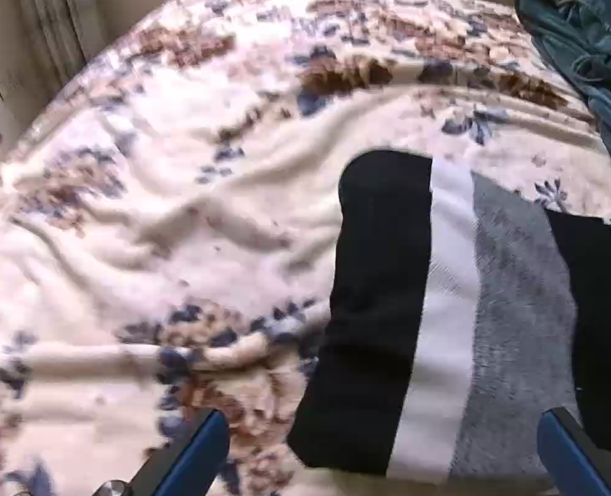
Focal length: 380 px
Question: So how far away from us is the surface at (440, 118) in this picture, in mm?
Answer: 454 millimetres

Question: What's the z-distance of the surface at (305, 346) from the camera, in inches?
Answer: 11.1 inches

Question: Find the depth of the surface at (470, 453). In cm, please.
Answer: 15.7 centimetres

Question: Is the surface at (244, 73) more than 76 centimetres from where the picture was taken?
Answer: no

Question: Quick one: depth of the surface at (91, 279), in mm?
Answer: 326 millimetres

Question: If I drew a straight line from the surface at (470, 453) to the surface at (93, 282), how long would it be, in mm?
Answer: 344 millimetres

